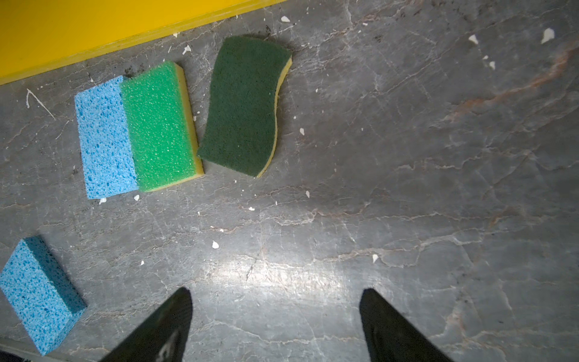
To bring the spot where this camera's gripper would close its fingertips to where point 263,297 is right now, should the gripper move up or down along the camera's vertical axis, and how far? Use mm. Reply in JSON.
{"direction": "down", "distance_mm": 58}

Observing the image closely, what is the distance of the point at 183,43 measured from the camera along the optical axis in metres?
0.226

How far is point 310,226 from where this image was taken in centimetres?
19.3

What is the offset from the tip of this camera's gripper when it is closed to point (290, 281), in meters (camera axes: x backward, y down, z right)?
(-0.102, 0.040, 0.014)

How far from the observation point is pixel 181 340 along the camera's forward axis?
83 mm

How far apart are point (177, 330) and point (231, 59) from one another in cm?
19.3

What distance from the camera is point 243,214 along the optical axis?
208 mm

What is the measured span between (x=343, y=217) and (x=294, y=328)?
11.1 centimetres

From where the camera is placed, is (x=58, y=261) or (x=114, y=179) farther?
(x=58, y=261)

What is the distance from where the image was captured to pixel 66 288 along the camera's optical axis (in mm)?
257

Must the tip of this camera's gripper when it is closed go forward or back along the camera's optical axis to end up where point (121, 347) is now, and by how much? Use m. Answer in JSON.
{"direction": "back", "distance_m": 0.032}

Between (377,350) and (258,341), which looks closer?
(377,350)

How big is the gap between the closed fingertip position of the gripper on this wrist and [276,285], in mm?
115

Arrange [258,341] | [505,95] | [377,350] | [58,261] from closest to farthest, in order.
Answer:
[377,350] → [505,95] → [258,341] → [58,261]

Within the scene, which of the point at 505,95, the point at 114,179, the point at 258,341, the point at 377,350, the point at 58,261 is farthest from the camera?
the point at 58,261

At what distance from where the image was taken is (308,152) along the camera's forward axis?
0.636 ft

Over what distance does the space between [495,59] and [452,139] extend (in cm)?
6.5

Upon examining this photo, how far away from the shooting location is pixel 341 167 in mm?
187

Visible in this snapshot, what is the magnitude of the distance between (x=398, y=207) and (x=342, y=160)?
0.200 feet

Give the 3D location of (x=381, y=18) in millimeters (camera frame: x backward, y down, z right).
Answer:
(-179, -135, 93)

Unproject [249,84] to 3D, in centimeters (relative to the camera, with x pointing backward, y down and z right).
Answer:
(-18.2, -8.1, -2.5)

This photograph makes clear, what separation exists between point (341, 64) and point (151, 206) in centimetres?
24.6

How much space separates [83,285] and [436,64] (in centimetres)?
44.9

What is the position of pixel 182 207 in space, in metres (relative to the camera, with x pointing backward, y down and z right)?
(-0.226, 0.027, -0.105)

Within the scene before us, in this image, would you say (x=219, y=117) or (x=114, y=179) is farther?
(x=114, y=179)

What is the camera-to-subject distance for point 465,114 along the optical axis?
0.165m

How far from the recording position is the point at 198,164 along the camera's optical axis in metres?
0.211
